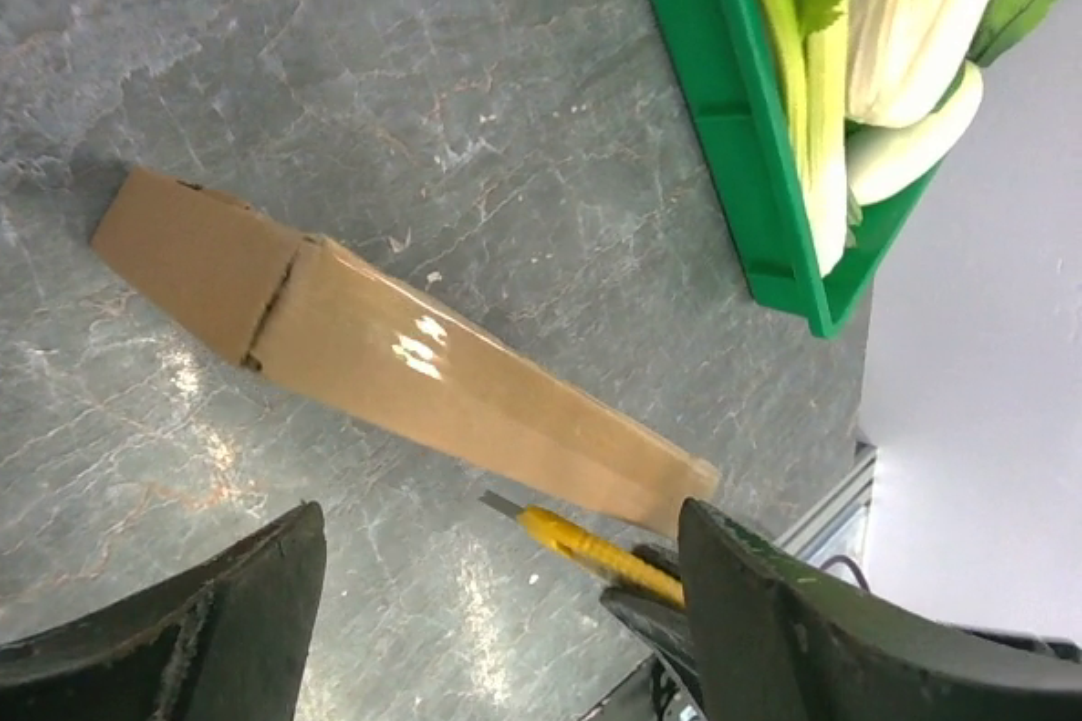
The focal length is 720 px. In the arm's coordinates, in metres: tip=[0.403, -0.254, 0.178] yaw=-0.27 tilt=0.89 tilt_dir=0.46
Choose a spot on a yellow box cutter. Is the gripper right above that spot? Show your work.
Yellow box cutter: pixel (553, 532)
Going straight down, the gripper lands at: (198, 372)
Error right in the image ≈ 0.080 m
Error up in the image ≈ -0.055 m
Image right, in the arm's axes = (cos(yaw), sin(yaw)) = (cos(-0.27), sin(-0.27)) = (0.964, -0.267)
Image up, in the arm's axes = (-sin(yaw), cos(yaw)) = (0.267, 0.964)
Move = error right * image right + error up * image up = 0.080 * (0.964, -0.267) + (-0.055) * (0.267, 0.964) = (0.062, -0.074) m
Goal = tip + move = (0.403, -0.254) + (0.062, -0.074) = (0.465, -0.328) m
Length of the move = sqrt(0.062^2 + (-0.074)^2) = 0.097 m
Lined up (within 0.02 m)? 0.097 >= 0.02, so no
